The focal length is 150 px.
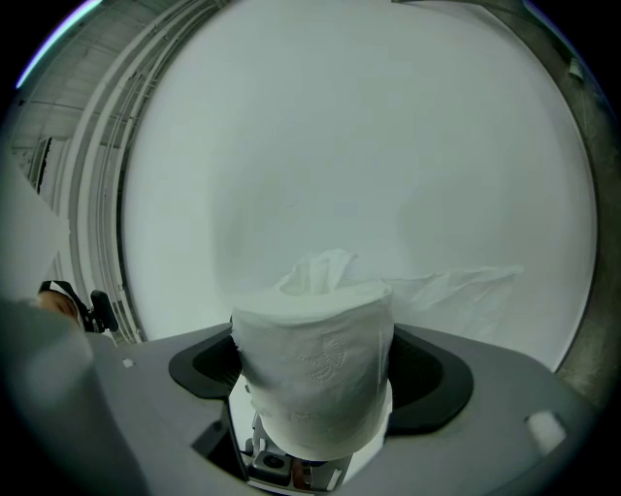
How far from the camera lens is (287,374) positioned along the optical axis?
2.64 inches

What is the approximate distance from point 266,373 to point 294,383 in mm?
19

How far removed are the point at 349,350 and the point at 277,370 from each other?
43mm

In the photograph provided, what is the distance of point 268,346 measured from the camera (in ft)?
0.23

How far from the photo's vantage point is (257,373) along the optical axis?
74 mm

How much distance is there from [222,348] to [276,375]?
0.114ft

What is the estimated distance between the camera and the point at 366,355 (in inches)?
2.73

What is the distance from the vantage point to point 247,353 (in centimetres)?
7.6

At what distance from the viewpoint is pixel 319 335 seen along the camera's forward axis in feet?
0.22

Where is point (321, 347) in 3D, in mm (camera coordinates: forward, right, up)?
(66, 5, -50)

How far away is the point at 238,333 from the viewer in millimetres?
79

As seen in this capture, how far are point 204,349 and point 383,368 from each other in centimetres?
10.7

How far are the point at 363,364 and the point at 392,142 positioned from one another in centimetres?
19.2

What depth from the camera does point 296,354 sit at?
6.6 cm

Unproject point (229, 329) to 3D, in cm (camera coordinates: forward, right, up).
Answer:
(7.9, -5.2, -5.2)

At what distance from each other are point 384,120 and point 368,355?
0.21 metres

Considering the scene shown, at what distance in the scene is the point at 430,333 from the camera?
0.06 meters

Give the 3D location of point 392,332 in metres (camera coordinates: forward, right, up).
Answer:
(0.079, 0.052, -0.054)
